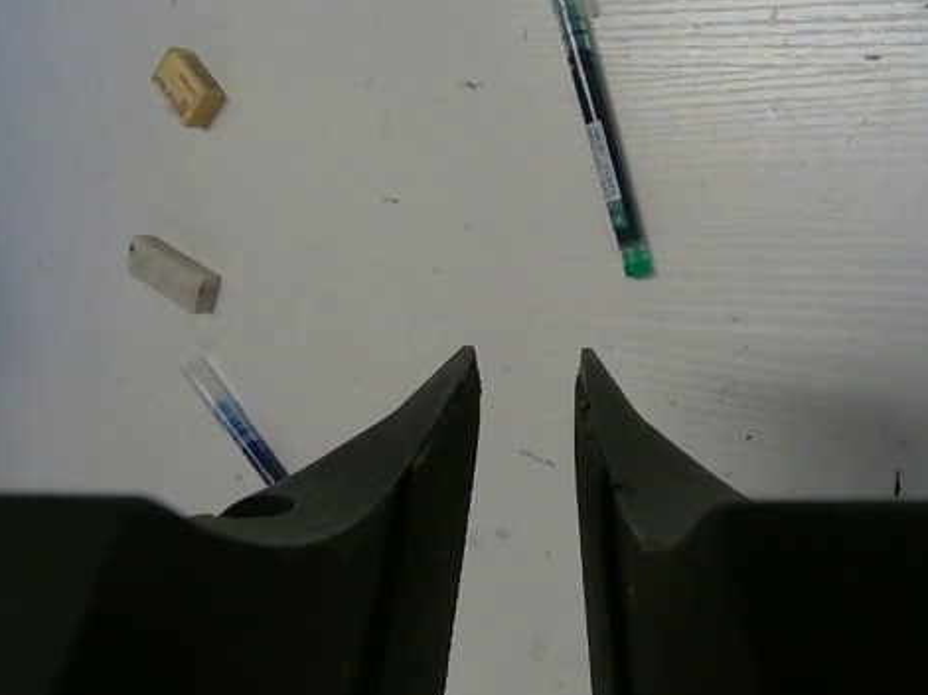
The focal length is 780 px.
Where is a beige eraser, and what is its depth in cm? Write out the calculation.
Location: (188, 85)
Opposite edges: (163, 56), (212, 120)
Size in pixels = √((212 − 163)² + (120 − 56)²) = 81 px
True size ≈ 3.8 cm
Distance from the camera = focal length × true size / size in pixels = 780 × 3.8 / 81 = 36.6 cm
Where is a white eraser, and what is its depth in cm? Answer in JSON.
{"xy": [174, 271], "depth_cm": 38.7}
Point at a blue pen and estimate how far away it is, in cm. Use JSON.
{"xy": [235, 419], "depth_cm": 39.2}
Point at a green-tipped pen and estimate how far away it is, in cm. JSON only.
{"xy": [591, 119], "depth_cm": 28.3}
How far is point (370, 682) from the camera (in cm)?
6.9
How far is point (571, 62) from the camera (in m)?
0.284
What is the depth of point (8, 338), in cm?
47.6
